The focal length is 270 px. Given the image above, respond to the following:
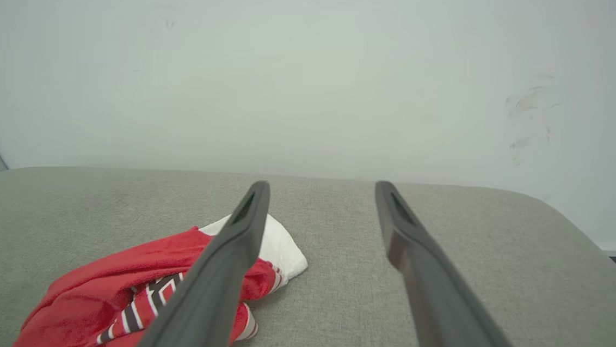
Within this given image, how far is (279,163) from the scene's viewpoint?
25.95 inches

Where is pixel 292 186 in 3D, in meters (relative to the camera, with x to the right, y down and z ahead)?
(-0.026, 0.022, 0.448)

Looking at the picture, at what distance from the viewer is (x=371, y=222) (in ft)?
1.158

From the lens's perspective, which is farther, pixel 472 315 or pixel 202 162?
pixel 202 162

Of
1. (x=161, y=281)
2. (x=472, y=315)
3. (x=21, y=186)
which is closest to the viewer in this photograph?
(x=472, y=315)

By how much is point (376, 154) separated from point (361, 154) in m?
0.037

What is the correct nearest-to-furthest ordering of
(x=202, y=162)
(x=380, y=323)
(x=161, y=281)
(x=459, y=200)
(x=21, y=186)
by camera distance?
(x=161, y=281) < (x=380, y=323) < (x=459, y=200) < (x=21, y=186) < (x=202, y=162)

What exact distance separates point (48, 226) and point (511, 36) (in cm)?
81.8

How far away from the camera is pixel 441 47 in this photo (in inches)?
19.73

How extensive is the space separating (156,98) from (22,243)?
15.54 inches

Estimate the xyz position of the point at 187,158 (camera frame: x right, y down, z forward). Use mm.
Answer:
(-306, -38, 686)

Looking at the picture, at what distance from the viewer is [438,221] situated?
358mm

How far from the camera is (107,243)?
1.063 ft

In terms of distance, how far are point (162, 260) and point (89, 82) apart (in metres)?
0.648

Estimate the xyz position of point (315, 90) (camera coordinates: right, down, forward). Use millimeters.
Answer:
(16, -178, 568)

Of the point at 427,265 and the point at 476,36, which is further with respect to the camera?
the point at 476,36

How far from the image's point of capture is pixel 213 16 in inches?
20.73

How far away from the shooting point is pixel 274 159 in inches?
25.84

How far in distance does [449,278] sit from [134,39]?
2.349ft

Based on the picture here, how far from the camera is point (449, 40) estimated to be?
0.494 m

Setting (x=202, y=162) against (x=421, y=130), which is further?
(x=202, y=162)

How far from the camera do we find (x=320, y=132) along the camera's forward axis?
0.610 meters

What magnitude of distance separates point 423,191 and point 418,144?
0.192 meters
